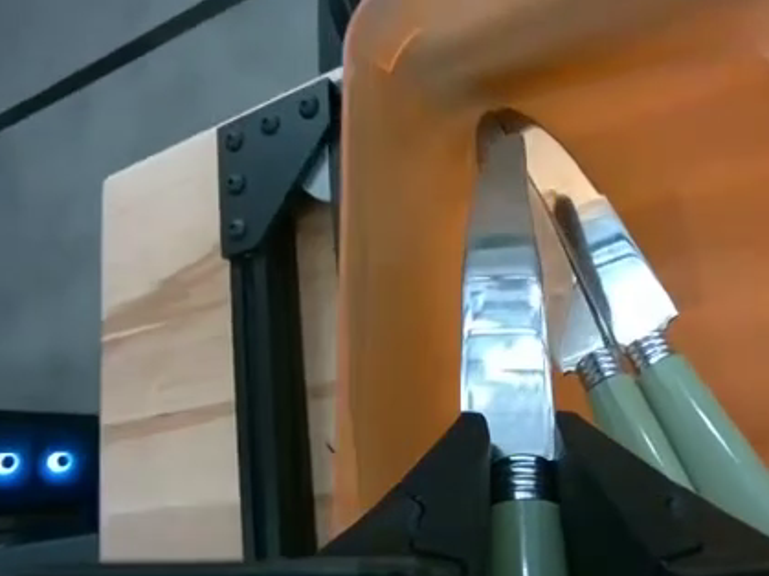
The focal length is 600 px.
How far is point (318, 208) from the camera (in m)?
0.252
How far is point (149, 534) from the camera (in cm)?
27.5
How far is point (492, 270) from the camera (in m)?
0.114
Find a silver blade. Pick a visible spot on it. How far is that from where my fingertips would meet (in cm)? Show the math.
Where the fingertips would meet: pixel (521, 437), depth ≈ 11.0 cm
Silver blade: pixel (507, 395), depth ≈ 9.8 cm
Ahead = object depth − fingertip depth = 9.8 − 11.0 = -1.2 cm
Right of the fingertips ≈ -0.3 cm
Down from the fingertips ≈ -0.9 cm
Total distance = √(ahead² + right² + down²) = √((-1.2)² + (-0.3)² + (-0.9)²) = 1.5 cm
